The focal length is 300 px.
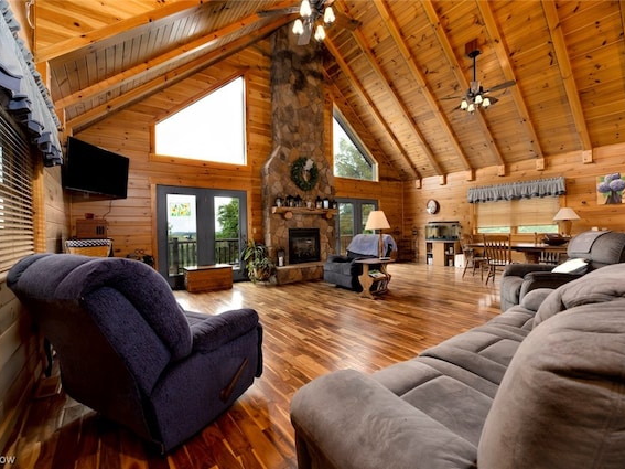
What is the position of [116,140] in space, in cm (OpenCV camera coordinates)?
(-347, -166, 527)

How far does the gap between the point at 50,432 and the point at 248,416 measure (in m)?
1.09

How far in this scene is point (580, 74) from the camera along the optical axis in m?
5.34

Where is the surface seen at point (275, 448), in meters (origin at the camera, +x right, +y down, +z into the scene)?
(-0.19, 1.11, 1.55)

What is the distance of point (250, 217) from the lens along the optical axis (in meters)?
6.64

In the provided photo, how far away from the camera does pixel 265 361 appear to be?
2.55 metres

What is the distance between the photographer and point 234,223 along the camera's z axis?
21.6ft

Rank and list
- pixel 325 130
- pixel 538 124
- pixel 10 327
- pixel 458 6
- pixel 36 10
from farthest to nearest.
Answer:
pixel 325 130
pixel 538 124
pixel 458 6
pixel 36 10
pixel 10 327

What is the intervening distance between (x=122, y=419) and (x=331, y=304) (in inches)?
125

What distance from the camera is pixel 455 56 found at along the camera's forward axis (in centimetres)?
579

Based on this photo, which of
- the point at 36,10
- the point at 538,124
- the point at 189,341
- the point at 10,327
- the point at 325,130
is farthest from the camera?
the point at 325,130

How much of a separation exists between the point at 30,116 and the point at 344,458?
228 centimetres

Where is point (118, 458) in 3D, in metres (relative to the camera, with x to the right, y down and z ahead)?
(-0.96, 1.11, 1.48)

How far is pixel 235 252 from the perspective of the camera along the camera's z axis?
6572 mm

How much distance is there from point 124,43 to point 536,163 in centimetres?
835

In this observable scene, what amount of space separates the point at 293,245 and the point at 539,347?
6.41 m

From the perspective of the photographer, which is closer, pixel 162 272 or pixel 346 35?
pixel 162 272

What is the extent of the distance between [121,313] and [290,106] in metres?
6.57

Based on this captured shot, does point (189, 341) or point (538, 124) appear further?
point (538, 124)

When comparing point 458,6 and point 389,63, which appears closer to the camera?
point 458,6

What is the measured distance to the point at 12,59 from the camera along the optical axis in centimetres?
129

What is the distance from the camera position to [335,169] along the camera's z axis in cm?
853

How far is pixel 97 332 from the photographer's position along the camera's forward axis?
1.22 meters
